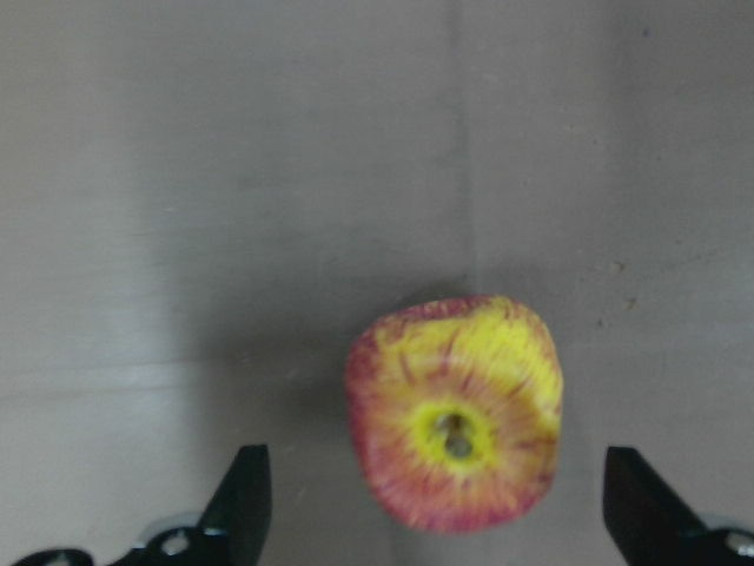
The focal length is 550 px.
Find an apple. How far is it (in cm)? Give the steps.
Position in the image: (454, 380)
Edge pixels: (444, 300), (470, 531)
Size in the image = √((470 − 444)² + (531 − 300)²) = 232 px
True size ≈ 6.1 cm
Depth = focal length × true size ÷ size in the image = 550 × 6.1 ÷ 232 = 14.5 cm
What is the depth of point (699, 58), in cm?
17.8
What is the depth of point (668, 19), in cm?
17.6
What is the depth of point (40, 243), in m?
0.20
